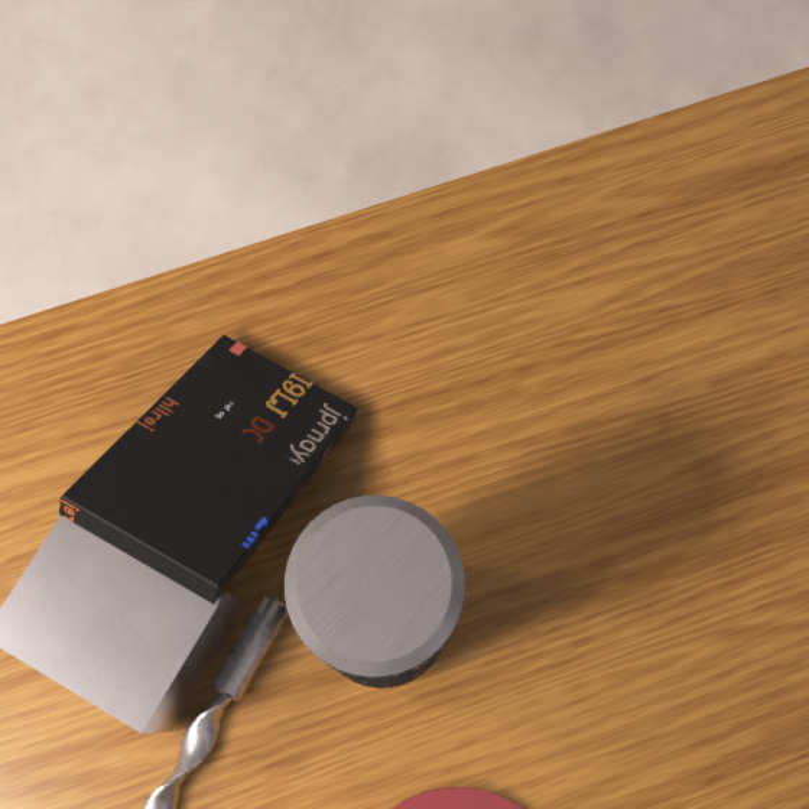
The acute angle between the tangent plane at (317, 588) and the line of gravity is 90 deg.
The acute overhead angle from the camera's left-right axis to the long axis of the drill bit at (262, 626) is 61 deg.
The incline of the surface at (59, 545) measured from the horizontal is 0 deg.
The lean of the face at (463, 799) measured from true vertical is 90 deg.
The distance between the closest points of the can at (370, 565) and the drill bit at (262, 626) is 0.4 in.
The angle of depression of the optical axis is 75 deg.
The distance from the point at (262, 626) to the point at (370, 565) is 5.1 in.
